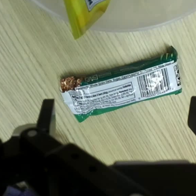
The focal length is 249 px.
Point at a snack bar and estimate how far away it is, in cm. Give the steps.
Location: (122, 87)
Edge pixels: (64, 101), (179, 68)
Size in pixels = √((179 − 64)² + (101 − 68)²) = 120 px
True size ≈ 12.8 cm
Depth = focal length × true size ÷ size in pixels = 249 × 12.8 ÷ 120 = 26.6 cm
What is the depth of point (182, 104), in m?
0.29
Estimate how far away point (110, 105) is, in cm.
26.8
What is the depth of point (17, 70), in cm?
27.8
